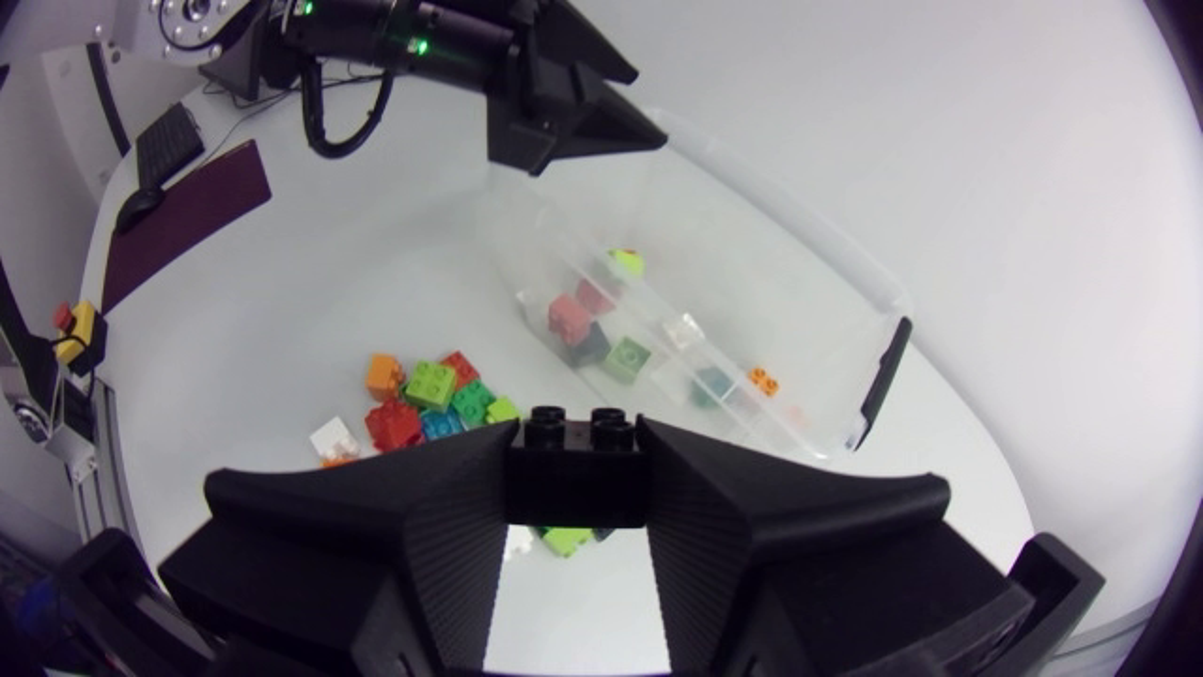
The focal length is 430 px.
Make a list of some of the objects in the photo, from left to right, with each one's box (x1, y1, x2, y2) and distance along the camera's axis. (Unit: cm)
- orange toy brick: [365, 354, 404, 402]; 31.8 cm
- red toy brick: [365, 401, 423, 453]; 28.0 cm
- green toy brick: [404, 361, 457, 412]; 30.7 cm
- blue toy brick: [421, 412, 464, 440]; 31.4 cm
- green toy brick: [451, 380, 496, 429]; 33.1 cm
- clear plastic bin: [481, 111, 910, 463]; 42.1 cm
- green toy brick: [485, 397, 521, 423]; 31.9 cm
- green toy brick: [541, 527, 592, 559]; 26.6 cm
- red toy brick: [549, 293, 592, 346]; 32.3 cm
- blue toy brick: [568, 322, 611, 367]; 31.5 cm
- red toy brick: [575, 278, 615, 316]; 27.6 cm
- green toy brick: [602, 337, 650, 384]; 28.3 cm
- blue toy brick: [692, 367, 733, 408]; 19.9 cm

